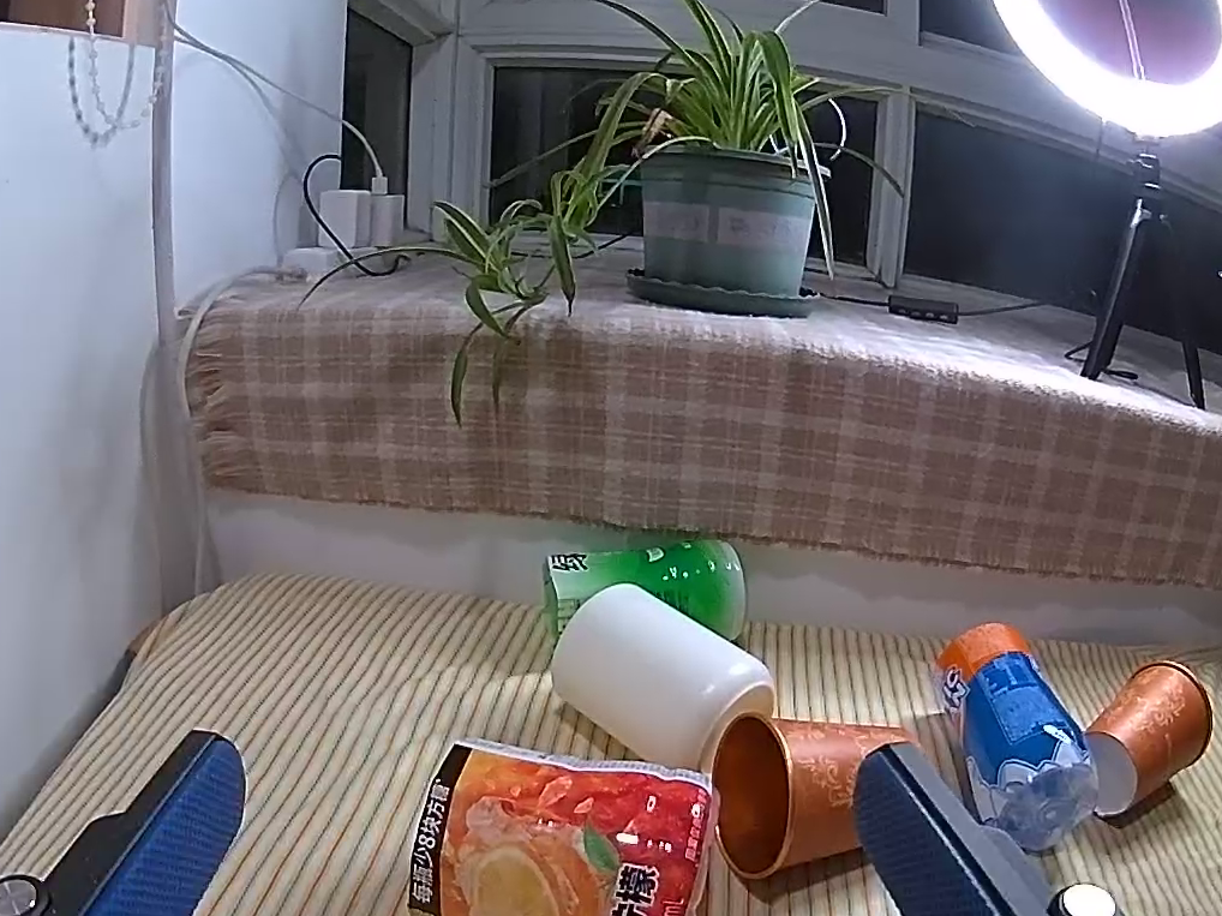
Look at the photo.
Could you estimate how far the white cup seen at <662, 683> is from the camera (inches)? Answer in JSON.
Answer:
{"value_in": 13.4}
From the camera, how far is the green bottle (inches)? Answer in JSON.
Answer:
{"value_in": 17.2}
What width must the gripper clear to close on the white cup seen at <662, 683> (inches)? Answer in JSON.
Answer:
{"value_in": 2.7}
